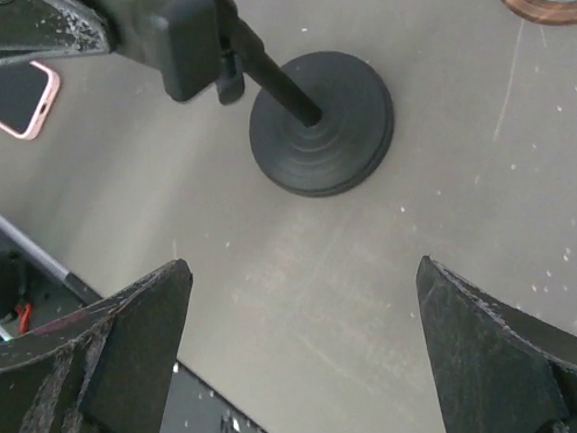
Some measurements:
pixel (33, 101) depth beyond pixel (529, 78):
16.8 cm
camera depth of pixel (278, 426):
33.7 cm
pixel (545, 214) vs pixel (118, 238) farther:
pixel (118, 238)
